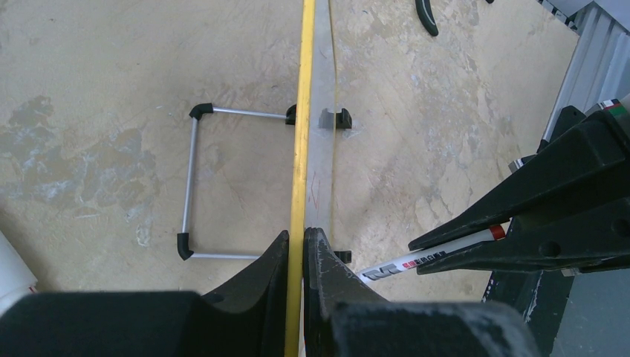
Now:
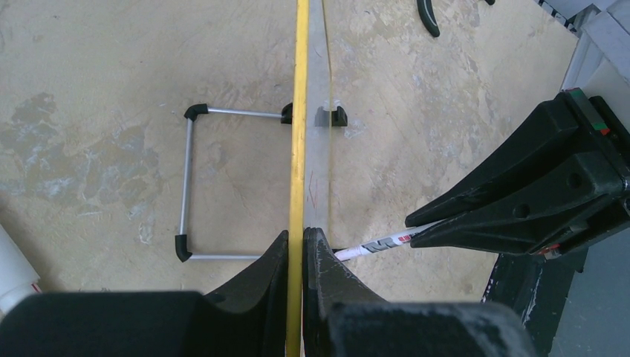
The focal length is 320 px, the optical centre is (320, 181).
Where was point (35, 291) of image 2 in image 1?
[32, 292]
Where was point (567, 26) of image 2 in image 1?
[567, 24]
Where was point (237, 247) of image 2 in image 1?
[235, 247]
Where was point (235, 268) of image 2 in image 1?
[233, 270]
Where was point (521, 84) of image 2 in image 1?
[521, 83]
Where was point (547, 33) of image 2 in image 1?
[548, 31]
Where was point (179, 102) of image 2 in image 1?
[176, 104]
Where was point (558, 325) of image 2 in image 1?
[559, 325]
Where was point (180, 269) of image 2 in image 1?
[177, 271]
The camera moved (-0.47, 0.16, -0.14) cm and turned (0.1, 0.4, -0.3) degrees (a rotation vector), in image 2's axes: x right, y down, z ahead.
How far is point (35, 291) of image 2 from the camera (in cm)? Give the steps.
In image 1: (32, 292)
Lens distortion: small
Without the rotation = (32, 292) rotated by (-0.1, -0.4, 0.3) degrees = (27, 292)
Parallax in x = 27 - 35 = -8 px, too small to triangulate
Estimated depth ≈ 25.8 cm
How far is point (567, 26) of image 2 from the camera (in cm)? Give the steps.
In image 1: (567, 24)
Lens distortion: small
Without the rotation = (567, 24) rotated by (-0.1, -0.4, 0.3) degrees = (564, 27)
Parallax in x = 564 - 567 = -3 px, too small to triangulate
Estimated depth ≈ 51.2 cm
